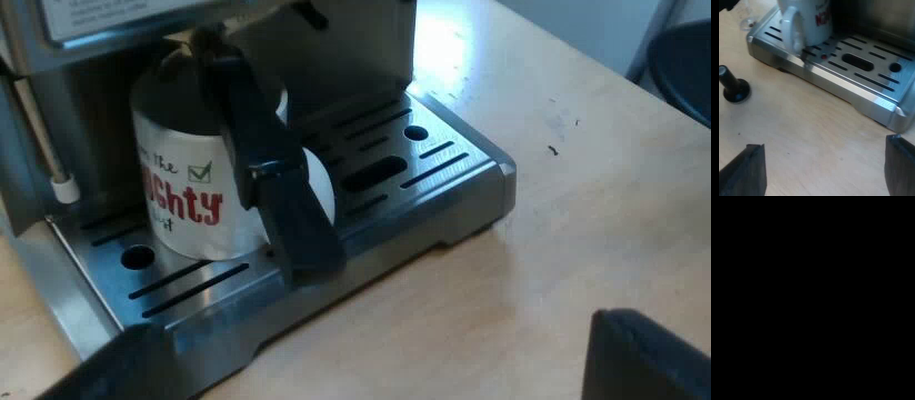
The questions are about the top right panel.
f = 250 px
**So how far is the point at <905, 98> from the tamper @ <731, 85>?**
28.6 cm

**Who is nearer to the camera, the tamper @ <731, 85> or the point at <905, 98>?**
The point at <905, 98>

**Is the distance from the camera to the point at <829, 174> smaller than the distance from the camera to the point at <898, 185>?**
No

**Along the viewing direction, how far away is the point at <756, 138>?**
41.9 cm

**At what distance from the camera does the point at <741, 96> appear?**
45.4 cm

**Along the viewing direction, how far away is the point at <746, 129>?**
43.0 cm

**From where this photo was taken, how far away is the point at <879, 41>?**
42.1 cm

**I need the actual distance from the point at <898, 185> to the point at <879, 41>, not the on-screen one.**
35.1 cm

